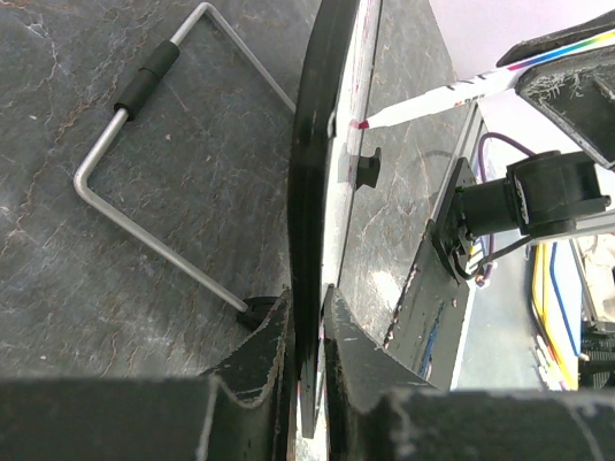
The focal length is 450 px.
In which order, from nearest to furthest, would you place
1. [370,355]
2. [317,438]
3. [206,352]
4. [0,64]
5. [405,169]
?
1. [370,355]
2. [0,64]
3. [206,352]
4. [317,438]
5. [405,169]

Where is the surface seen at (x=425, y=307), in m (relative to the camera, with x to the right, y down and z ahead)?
(0.115, 0.075, 0.432)

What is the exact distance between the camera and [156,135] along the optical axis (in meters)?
0.22

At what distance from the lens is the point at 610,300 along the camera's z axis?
1.37 meters

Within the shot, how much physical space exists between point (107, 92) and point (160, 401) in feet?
0.67

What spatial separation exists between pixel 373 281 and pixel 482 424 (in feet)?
1.10

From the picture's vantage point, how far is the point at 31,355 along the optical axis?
15.9 centimetres

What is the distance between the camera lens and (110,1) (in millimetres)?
218

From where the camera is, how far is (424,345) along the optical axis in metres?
0.41

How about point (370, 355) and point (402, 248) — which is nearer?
point (370, 355)

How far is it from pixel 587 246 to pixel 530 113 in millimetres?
831

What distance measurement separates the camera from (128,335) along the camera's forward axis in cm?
18.9

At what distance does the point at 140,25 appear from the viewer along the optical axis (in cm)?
23.0

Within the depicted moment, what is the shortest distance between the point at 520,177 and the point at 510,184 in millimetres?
18

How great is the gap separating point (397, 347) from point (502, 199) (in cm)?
23.5

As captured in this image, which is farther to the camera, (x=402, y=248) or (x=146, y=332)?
(x=402, y=248)

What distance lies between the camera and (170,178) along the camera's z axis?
0.22m

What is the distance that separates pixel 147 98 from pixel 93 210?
6.5 cm

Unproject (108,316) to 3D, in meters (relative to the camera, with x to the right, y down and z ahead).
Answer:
(-0.081, 0.035, 0.184)

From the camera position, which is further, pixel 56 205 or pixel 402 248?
pixel 402 248

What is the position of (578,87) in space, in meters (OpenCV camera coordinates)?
(0.123, -0.064, 0.201)

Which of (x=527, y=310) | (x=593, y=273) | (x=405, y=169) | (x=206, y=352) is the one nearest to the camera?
(x=206, y=352)

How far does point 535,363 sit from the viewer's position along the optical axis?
736 mm
